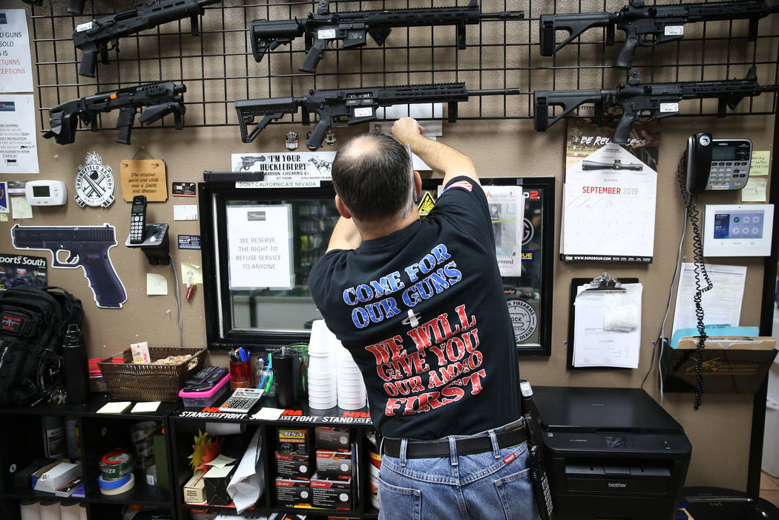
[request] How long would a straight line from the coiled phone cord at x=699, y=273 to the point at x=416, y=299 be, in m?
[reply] 1.097
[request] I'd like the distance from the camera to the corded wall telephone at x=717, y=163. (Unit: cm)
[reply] 162.6
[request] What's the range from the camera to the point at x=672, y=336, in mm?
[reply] 1734
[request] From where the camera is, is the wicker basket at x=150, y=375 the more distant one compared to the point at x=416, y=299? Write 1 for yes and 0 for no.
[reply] 1
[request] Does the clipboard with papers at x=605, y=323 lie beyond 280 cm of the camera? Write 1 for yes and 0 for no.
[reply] 0
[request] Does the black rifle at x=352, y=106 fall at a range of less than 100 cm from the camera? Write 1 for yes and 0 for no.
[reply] 0
